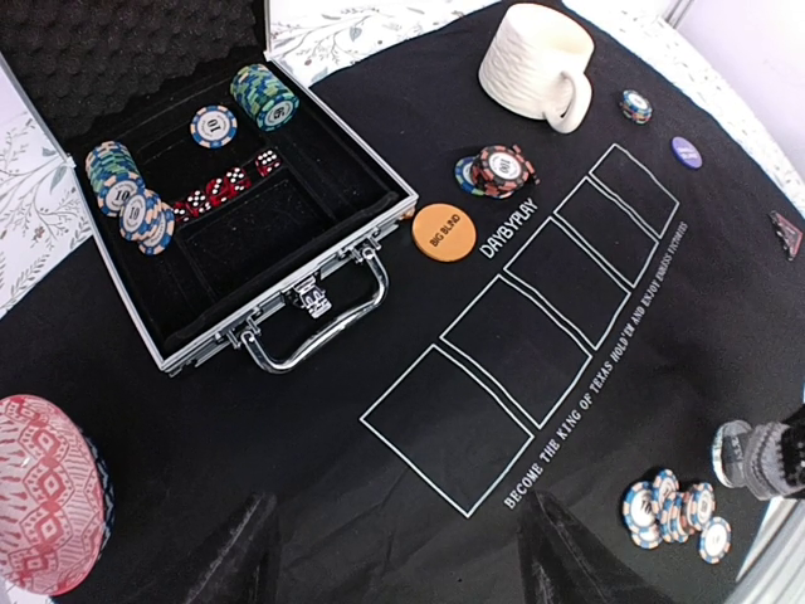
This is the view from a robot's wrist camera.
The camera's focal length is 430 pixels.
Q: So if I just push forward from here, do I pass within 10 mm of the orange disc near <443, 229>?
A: no
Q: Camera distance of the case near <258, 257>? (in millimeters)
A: 286 mm
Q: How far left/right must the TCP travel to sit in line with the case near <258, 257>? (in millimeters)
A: left 99 mm
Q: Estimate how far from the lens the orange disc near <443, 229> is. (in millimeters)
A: 320 mm
